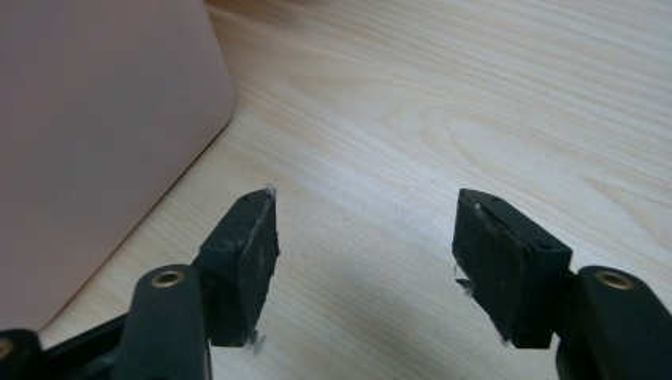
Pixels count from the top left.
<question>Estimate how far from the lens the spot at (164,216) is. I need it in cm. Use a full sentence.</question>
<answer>The spot at (164,216) sits 15cm from the camera.</answer>
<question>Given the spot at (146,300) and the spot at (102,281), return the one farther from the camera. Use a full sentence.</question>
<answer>Of the pair the spot at (146,300) and the spot at (102,281), the one farther out is the spot at (102,281).</answer>
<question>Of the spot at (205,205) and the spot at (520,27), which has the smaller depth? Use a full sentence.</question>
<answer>Of the spot at (205,205) and the spot at (520,27), the lower depth value goes to the spot at (205,205).</answer>
